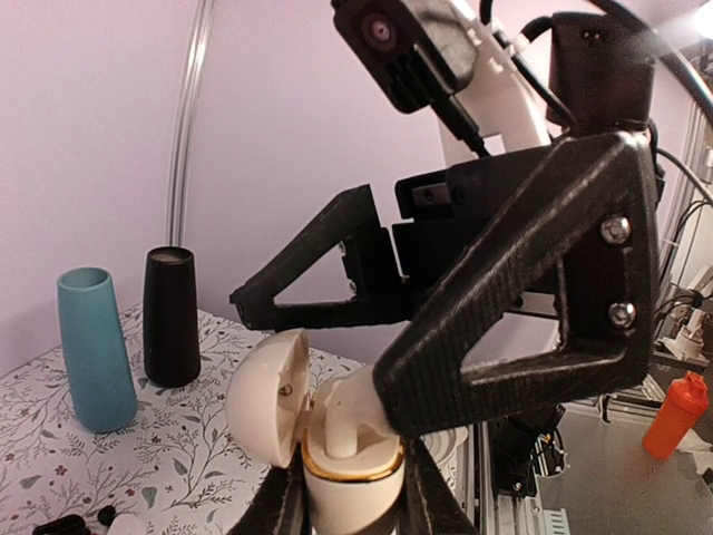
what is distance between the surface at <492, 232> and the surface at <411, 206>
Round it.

About 0.10 m

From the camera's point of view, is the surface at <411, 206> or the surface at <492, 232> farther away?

The surface at <411, 206>

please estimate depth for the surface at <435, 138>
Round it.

About 0.64 m

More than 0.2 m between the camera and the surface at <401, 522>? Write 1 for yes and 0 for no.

0

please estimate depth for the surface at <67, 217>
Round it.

About 0.52 m

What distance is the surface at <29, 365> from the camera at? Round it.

About 0.47 m

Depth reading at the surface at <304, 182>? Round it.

About 0.72 m

